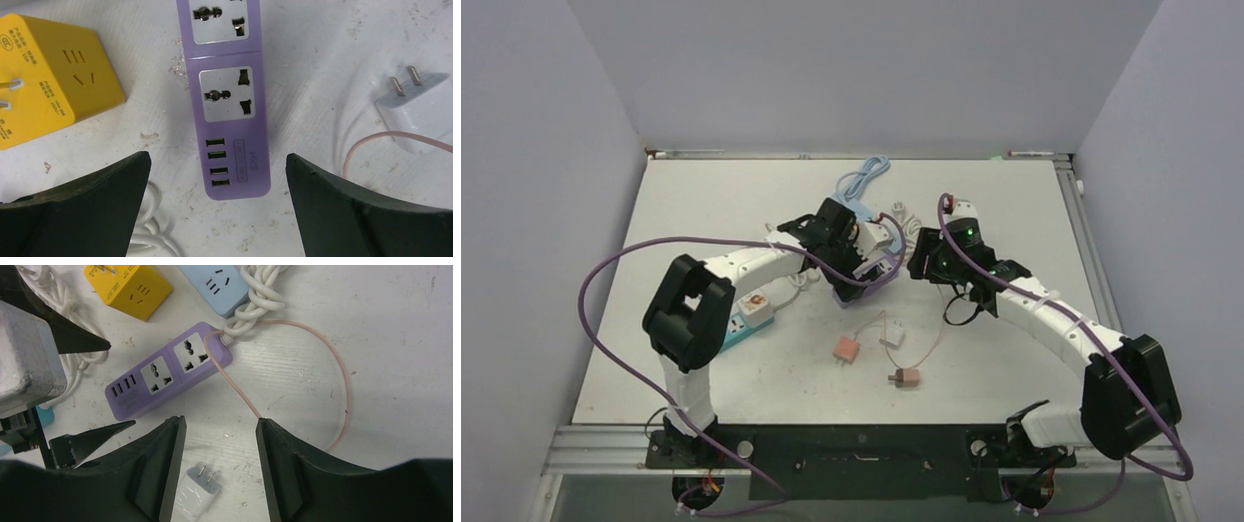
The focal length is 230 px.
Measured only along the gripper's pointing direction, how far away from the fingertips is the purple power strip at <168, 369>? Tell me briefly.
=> About 103 millimeters, forward only.
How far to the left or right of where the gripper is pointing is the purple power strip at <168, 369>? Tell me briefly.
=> Maybe 60 millimeters left.
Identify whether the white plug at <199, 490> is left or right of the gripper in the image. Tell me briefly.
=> Should be left.
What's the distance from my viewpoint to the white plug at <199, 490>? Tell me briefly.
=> Maybe 253 millimeters.
